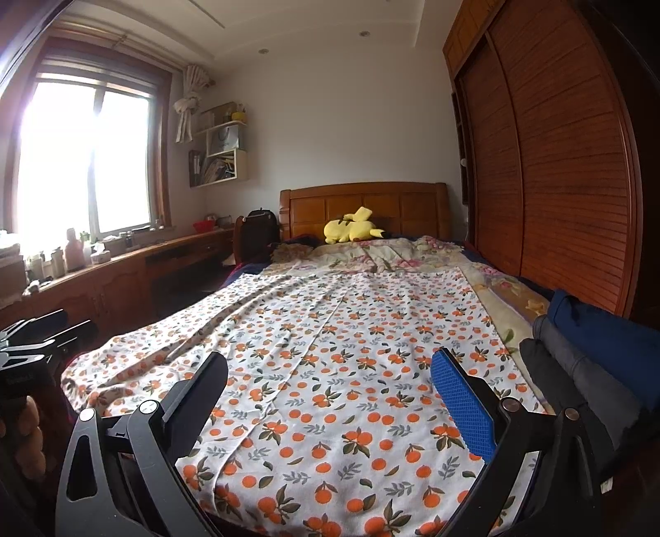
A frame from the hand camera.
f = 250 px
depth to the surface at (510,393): 363 millimetres
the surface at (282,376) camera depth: 537 millimetres
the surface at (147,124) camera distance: 1511 millimetres
